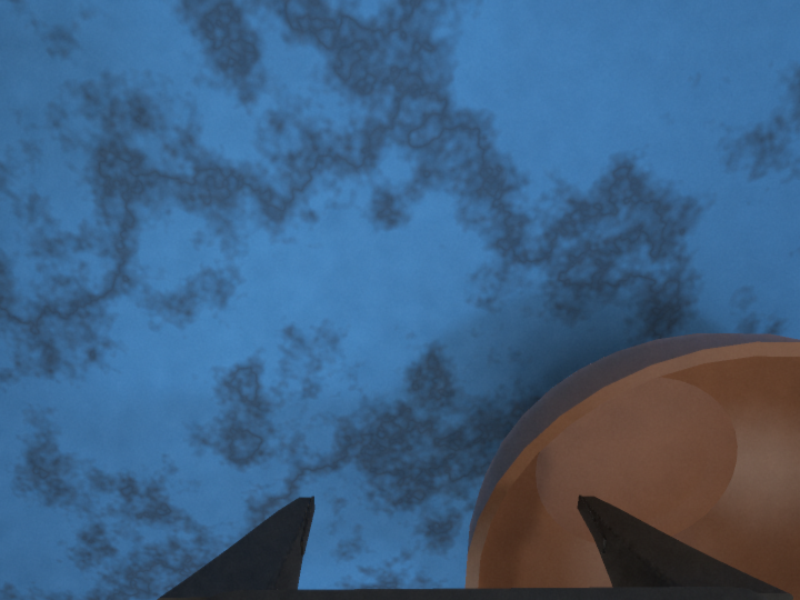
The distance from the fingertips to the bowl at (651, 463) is 0.068 m.
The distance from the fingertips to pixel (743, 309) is 0.101 m.
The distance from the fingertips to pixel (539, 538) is 0.041 m.
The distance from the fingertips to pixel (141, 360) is 0.098 m.
